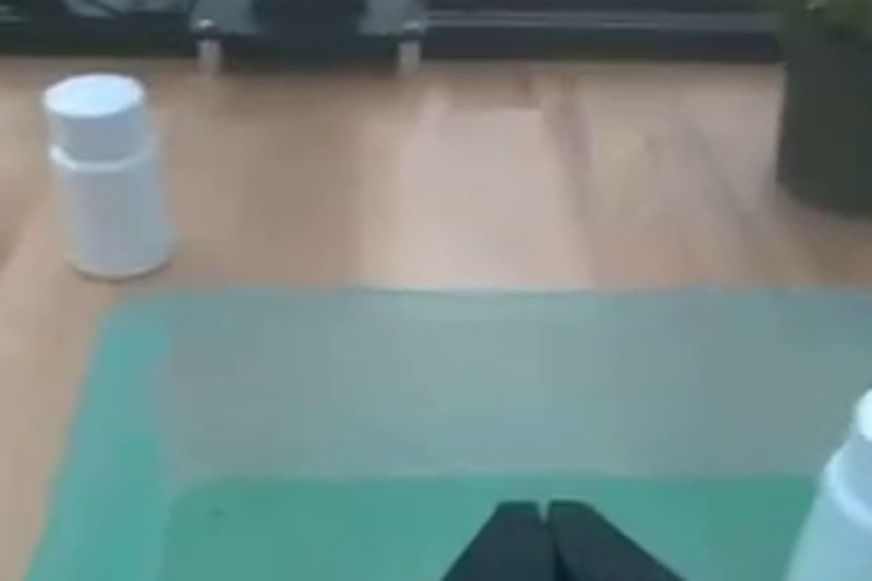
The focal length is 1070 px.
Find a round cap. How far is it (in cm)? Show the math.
Position in the image: (96, 102)
Edge pixels: (49, 130), (145, 109)
Span in pixels = sqrt((145 - 49)^2 + (130 - 109)^2) = 98 px
Actual span: about 3.5 cm
Distance from the camera = focal length * actual span / span in pixels = 1070 * 3.5 / 98 = 38.2 cm
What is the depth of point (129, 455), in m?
0.296
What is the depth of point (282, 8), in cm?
57.3
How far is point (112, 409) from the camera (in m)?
0.284
